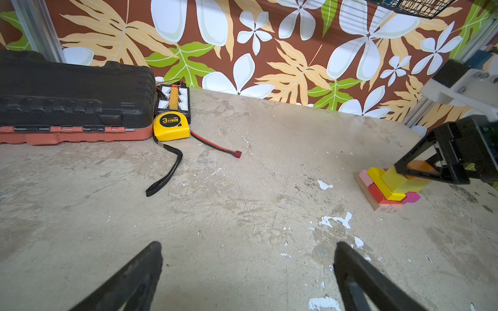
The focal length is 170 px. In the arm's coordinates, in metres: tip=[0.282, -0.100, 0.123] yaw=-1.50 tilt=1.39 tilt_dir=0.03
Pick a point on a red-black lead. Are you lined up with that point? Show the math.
Red-black lead: at (214, 144)
Spot straight below the gripper: below the picture
Error right in the picture: about -0.037 m
Error up in the picture: about 0.226 m
Picture right, in the arm's axes = (cos(yaw), sin(yaw)) = (cos(-1.50), sin(-1.50)) = (0.071, -0.997)
Picture up, in the arm's axes = (-sin(yaw), cos(yaw)) = (0.997, 0.071)
Move = error right * picture right + error up * picture up = -0.037 * (0.071, -0.997) + 0.226 * (0.997, 0.071) = (0.223, 0.053) m
Goal = tip + move = (0.282, -0.100) + (0.223, 0.053) = (0.505, -0.047) m
Distance to move = sqrt(0.223^2 + 0.053^2) = 0.229 m
Lined up (within 0.02 m)? 0.229 >= 0.02, so no
